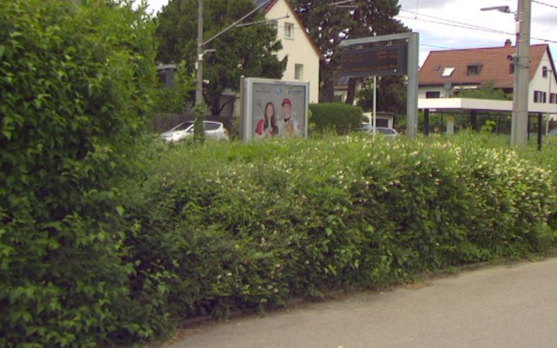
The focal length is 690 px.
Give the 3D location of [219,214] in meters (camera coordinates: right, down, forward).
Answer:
(-0.51, 0.33, 5.86)

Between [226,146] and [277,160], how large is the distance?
42.9 inches

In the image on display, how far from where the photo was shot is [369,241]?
6.87m

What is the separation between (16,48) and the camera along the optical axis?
4.04m

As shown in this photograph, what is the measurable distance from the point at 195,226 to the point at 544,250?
539 cm

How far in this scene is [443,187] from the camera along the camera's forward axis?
7.71 m

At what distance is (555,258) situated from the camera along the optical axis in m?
8.73

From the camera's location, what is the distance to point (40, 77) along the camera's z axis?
163 inches

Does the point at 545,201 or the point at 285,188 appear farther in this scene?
the point at 545,201

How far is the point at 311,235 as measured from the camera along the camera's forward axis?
6.11 meters

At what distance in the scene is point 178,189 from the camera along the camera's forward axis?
5912 millimetres

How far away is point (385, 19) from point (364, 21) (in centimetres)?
200

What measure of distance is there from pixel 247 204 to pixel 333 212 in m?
0.77

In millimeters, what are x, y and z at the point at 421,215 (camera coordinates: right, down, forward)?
(1483, 413, 7356)

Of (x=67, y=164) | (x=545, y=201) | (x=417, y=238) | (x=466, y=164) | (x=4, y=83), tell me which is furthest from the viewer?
(x=545, y=201)

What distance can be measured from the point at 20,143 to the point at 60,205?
1.81 feet

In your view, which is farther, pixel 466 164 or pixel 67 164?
pixel 466 164

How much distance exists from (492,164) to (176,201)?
4.16 m

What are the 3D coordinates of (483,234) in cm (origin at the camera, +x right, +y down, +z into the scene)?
(240, 68, 838)

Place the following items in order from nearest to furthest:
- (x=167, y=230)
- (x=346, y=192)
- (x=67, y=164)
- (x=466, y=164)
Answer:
1. (x=67, y=164)
2. (x=167, y=230)
3. (x=346, y=192)
4. (x=466, y=164)

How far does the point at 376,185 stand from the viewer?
690cm

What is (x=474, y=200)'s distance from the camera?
7.96 metres

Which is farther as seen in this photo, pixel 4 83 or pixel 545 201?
pixel 545 201
